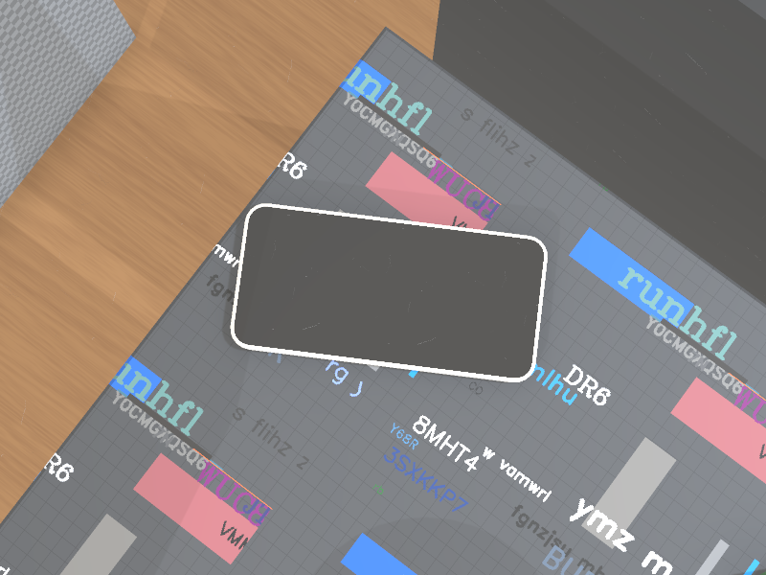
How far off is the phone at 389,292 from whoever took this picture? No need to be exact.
691 millimeters
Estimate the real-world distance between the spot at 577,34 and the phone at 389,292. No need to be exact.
194 millimeters
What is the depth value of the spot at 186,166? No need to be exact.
1451 millimeters
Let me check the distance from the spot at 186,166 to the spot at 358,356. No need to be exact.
807 millimeters
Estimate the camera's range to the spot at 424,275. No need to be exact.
692 millimeters
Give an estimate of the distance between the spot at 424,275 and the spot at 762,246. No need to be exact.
292 millimeters
